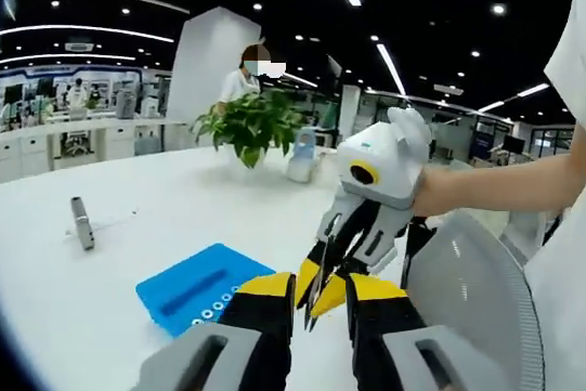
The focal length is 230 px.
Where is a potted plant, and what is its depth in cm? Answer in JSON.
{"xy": [251, 126], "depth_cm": 68.1}
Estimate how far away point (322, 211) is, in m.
0.64
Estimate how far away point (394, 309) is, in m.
0.07
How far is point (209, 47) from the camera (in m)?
2.44
